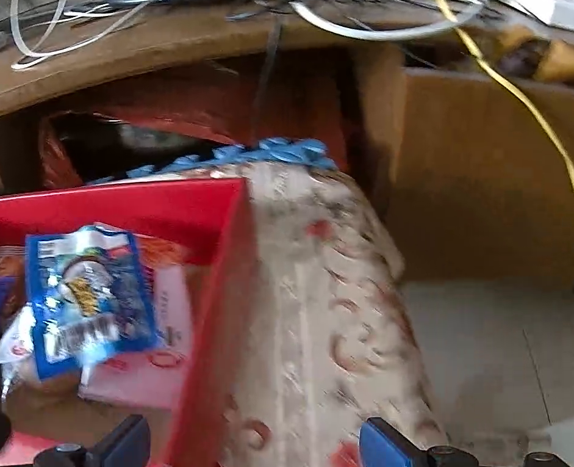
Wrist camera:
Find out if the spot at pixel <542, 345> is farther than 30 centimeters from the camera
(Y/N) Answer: Y.
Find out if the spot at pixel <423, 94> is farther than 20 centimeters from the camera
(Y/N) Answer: Y.
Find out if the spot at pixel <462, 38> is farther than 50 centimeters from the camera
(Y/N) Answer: N.
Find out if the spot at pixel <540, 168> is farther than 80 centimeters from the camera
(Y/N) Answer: N.
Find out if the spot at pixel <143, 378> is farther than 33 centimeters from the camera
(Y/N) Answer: N.
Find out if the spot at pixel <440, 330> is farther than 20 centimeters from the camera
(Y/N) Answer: Y.
